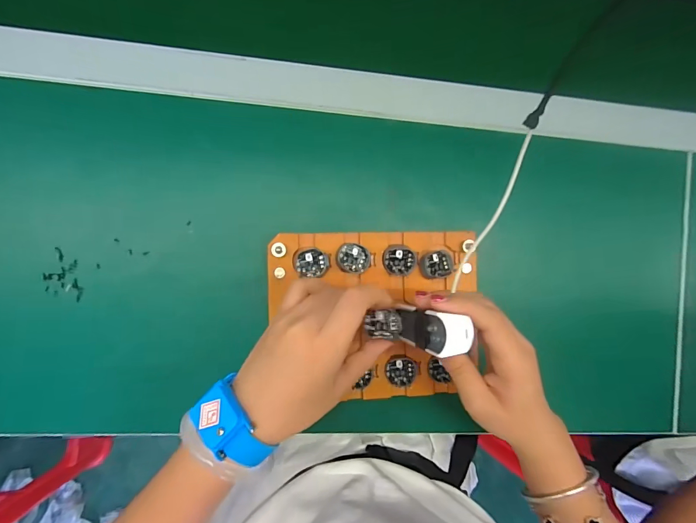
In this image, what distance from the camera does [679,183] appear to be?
0.386 meters

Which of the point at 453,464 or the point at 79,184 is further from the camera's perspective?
the point at 453,464

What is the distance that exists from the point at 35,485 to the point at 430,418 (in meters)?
0.862

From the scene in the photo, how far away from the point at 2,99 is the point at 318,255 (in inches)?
11.34

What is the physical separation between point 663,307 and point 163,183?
0.511 m

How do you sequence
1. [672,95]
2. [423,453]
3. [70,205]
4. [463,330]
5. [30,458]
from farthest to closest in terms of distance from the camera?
1. [672,95]
2. [30,458]
3. [423,453]
4. [70,205]
5. [463,330]

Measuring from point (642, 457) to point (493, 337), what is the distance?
482 millimetres

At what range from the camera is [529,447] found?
0.272m

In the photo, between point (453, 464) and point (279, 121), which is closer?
point (279, 121)

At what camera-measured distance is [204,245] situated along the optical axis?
342mm

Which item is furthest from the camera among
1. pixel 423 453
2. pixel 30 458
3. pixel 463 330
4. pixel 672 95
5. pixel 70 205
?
pixel 672 95

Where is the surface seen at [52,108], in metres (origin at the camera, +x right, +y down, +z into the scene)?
(-0.249, -0.129, 0.318)

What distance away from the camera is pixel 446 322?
22.8 centimetres

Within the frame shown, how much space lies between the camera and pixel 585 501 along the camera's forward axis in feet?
0.905

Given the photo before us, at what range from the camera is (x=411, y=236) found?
0.344m

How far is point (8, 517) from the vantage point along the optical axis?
2.295 ft

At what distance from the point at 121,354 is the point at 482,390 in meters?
0.296

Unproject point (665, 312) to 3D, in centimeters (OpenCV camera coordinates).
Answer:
(33.3, 5.4, 38.9)

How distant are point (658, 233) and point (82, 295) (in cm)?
55.9

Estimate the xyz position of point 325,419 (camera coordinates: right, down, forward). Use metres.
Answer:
(-0.020, 0.139, 0.331)

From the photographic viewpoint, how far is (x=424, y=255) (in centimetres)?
34.3

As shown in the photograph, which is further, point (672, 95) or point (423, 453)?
point (672, 95)

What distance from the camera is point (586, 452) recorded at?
635mm
